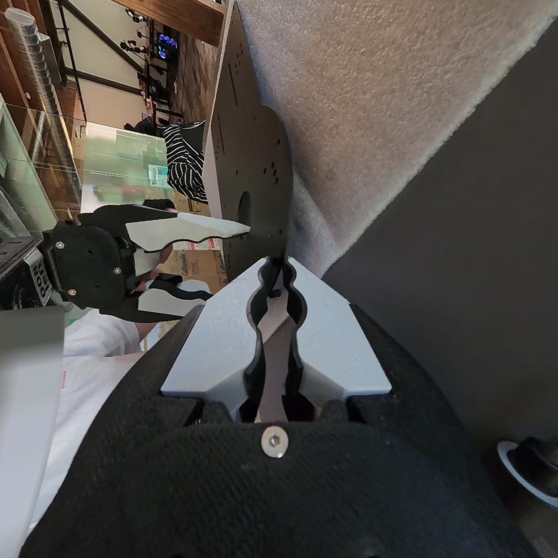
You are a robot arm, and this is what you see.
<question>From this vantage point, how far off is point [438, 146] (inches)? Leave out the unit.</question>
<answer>3.4</answer>
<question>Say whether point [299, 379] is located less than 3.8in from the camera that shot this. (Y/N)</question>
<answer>Y</answer>
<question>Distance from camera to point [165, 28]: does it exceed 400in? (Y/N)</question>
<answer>N</answer>
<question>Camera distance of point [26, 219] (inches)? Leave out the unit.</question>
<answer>132.3</answer>
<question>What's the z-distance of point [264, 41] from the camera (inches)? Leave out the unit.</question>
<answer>7.3</answer>
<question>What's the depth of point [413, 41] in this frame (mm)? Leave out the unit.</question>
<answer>90</answer>
